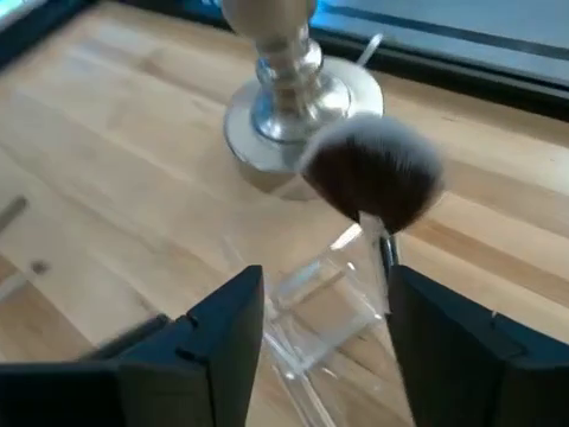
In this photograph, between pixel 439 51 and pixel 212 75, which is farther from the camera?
pixel 212 75

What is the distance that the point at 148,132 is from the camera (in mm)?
376

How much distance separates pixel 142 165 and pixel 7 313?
155 mm

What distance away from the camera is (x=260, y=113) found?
0.294 m

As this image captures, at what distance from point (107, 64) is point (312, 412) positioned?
44.8 cm

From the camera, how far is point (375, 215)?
14.3 centimetres

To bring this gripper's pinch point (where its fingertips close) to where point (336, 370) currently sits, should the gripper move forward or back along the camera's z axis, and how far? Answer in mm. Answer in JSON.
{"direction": "forward", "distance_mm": 109}

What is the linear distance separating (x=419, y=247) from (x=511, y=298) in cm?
6.0

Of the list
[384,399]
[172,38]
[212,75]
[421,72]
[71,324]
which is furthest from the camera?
[172,38]

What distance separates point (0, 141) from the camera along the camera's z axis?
0.422 metres

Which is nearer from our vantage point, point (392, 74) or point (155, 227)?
point (155, 227)

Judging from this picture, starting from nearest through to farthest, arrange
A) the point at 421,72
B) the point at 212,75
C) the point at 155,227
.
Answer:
the point at 155,227
the point at 421,72
the point at 212,75

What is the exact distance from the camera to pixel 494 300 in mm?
218

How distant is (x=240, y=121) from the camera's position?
303mm

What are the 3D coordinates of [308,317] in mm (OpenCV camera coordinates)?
(15, 65, 239)

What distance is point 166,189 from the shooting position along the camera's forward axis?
32.8 centimetres

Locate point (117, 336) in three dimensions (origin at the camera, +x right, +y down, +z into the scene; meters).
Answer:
(-0.112, 0.083, 0.261)

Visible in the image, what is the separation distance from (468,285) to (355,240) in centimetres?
7.6

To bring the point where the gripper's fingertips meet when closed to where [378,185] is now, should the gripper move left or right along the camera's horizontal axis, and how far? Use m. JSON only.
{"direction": "right", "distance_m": 0.019}

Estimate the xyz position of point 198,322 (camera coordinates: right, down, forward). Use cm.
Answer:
(-1.5, 2.0, 7.0)

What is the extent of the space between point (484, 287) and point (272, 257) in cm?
13.5

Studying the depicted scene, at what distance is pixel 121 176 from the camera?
1.147 ft

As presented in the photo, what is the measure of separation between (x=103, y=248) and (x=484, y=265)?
0.276 m

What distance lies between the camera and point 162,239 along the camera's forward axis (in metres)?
0.299

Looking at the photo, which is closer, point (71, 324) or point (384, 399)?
point (384, 399)

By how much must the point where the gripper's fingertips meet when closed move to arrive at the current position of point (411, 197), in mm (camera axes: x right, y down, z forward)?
(29, -24, 20)

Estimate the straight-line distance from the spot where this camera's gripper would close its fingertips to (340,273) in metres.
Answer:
0.145
